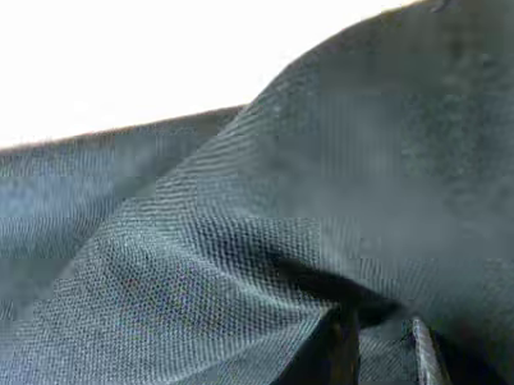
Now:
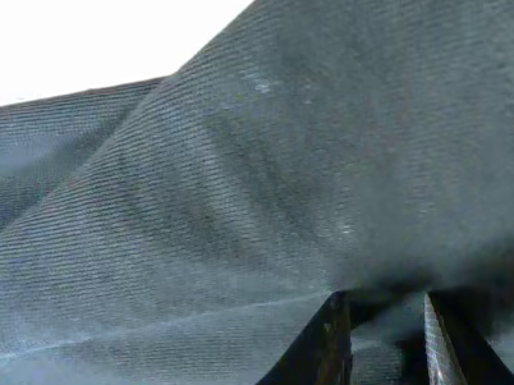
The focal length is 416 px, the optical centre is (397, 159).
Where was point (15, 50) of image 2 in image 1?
out of view
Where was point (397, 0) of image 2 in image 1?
moved
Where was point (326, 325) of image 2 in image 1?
on the gripper
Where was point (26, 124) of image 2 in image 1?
out of view
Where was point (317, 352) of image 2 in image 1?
on the gripper
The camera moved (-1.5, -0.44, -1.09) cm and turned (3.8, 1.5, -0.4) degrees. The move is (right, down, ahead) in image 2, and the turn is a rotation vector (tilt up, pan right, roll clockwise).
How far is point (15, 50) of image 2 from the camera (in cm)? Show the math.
Match in image 1: out of view, so can't triangulate
Depth ≈ 10.3 cm
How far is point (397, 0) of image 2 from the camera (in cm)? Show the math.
Match in image 1: it moved, so can't triangulate
Depth ≈ 7.6 cm
